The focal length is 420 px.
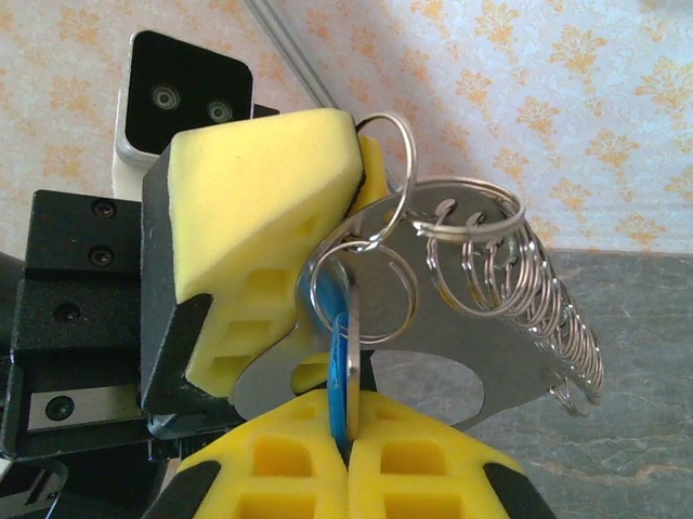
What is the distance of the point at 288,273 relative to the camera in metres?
0.077

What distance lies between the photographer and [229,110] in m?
0.152

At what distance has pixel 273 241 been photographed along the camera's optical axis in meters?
0.070

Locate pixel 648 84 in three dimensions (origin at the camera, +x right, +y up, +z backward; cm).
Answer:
(29.9, 17.3, -42.2)

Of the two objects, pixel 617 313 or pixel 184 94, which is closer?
pixel 184 94

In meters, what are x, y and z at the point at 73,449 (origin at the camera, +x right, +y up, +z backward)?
(-0.070, -0.049, -0.106)

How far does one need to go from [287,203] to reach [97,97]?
675 millimetres

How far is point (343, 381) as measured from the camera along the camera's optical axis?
0.236ft

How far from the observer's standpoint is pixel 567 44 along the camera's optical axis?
446 millimetres

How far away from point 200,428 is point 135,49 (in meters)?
0.118

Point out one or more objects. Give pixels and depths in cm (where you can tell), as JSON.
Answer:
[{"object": "spare rings", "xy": [520, 281]}, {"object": "keyring", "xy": [412, 162]}, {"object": "key", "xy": [342, 357], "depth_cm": 7.3}, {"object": "metal plate", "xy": [466, 368]}]

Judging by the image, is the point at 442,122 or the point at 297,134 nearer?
the point at 297,134

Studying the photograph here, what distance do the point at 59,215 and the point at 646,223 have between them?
0.616m

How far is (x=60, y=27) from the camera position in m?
0.571

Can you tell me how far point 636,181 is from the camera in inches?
19.77

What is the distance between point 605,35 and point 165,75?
0.448m

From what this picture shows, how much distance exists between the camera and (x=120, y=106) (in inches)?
5.32

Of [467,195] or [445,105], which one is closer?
[467,195]
